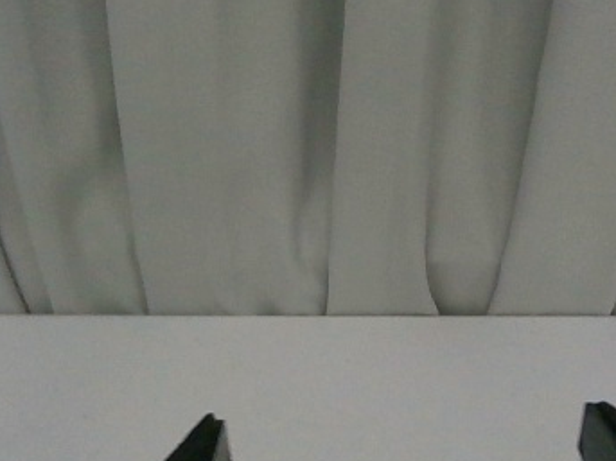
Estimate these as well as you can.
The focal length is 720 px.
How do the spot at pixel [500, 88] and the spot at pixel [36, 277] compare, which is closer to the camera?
The spot at pixel [500, 88]
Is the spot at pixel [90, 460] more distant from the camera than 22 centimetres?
Yes
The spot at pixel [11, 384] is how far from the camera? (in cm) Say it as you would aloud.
Fifty-one centimetres
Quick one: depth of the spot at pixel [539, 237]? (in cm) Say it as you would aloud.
Fifty-one centimetres
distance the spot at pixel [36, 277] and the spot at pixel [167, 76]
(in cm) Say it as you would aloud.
Twenty-two centimetres
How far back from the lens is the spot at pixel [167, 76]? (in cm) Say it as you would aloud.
Forty-five centimetres
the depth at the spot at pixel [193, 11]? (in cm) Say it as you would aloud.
Forty-three centimetres
